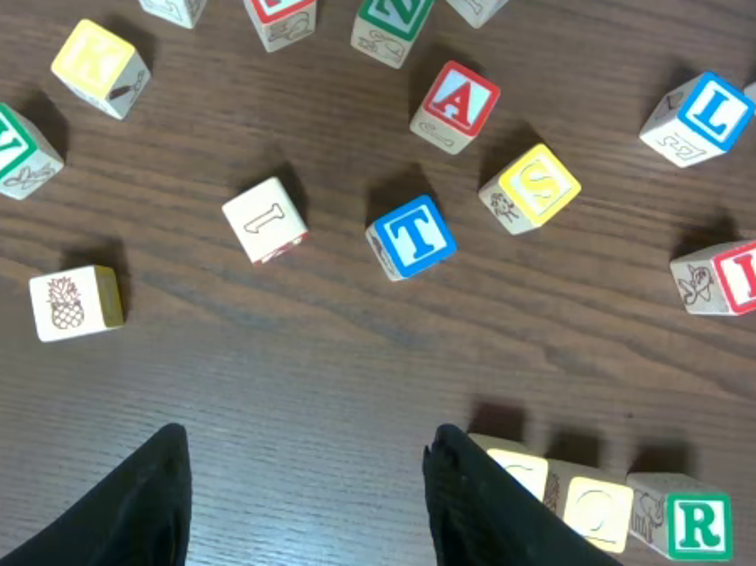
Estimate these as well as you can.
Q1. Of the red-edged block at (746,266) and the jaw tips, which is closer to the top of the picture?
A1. the red-edged block at (746,266)

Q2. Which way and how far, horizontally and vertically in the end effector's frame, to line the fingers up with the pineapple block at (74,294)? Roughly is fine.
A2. left: 10 cm, then down: 5 cm

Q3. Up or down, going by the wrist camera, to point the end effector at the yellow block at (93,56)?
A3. up

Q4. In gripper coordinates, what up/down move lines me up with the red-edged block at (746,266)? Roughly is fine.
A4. down: 4 cm

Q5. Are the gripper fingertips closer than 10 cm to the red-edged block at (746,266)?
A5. no

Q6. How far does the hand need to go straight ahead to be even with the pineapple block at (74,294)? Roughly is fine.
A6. 14 cm

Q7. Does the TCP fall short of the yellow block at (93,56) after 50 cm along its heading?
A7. no

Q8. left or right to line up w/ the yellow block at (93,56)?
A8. left

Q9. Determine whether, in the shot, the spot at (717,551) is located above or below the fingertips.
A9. below

